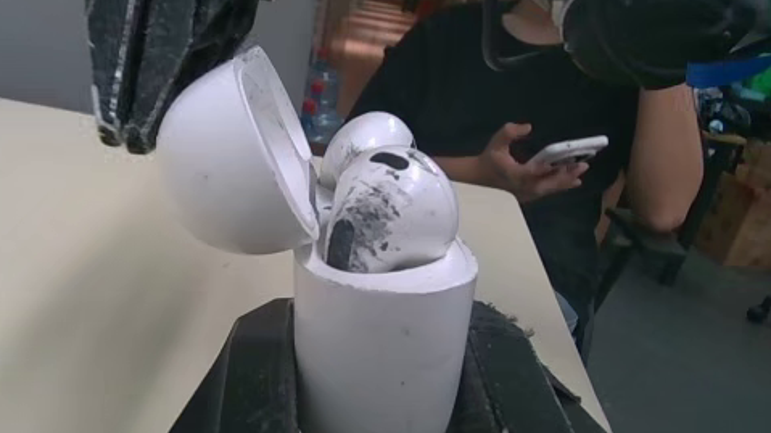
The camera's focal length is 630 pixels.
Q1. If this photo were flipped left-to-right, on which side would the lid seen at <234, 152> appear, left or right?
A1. right

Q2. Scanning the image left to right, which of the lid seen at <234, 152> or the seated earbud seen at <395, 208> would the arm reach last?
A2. the seated earbud

